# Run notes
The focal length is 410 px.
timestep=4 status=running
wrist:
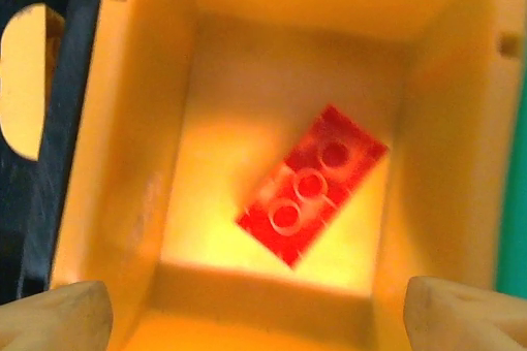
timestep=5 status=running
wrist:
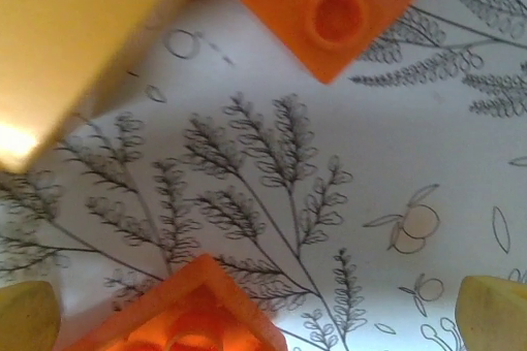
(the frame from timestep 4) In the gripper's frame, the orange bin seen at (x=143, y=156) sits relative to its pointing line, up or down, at 0.3 in up.
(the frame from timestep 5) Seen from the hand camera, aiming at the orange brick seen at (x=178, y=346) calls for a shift down.
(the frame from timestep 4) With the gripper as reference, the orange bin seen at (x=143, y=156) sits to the left.
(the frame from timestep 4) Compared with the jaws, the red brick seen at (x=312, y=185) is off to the right.
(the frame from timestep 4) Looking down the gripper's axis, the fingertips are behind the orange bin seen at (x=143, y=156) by 2.2 in.
